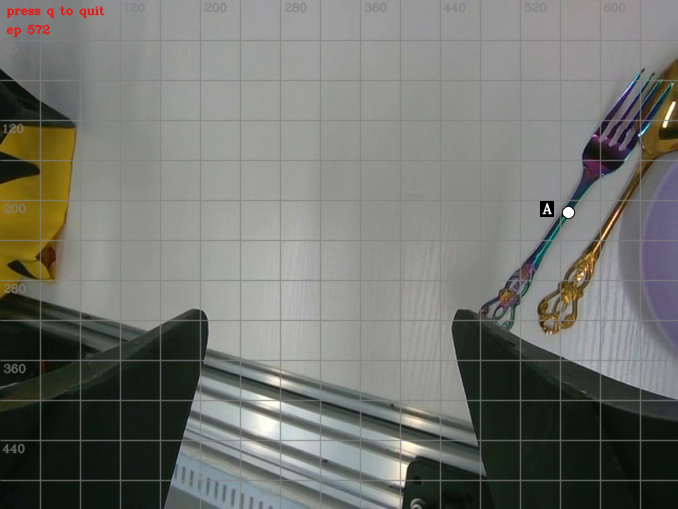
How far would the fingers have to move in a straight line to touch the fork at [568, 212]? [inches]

8.8 inches.

